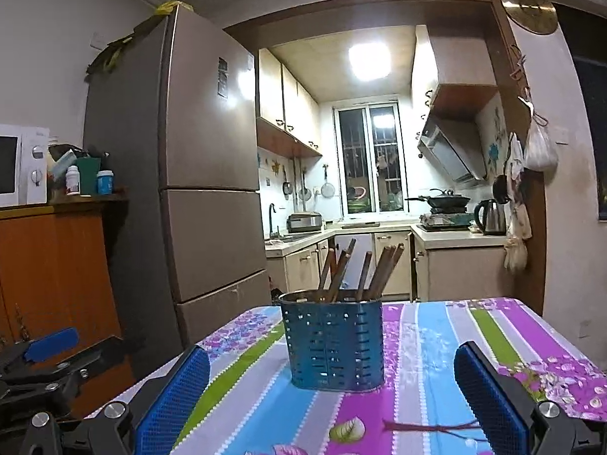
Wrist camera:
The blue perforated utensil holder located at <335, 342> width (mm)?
141
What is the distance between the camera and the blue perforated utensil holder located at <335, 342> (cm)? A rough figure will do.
42
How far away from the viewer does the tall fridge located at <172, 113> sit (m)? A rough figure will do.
0.79
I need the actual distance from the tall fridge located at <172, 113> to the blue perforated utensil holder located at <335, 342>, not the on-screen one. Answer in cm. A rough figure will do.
84
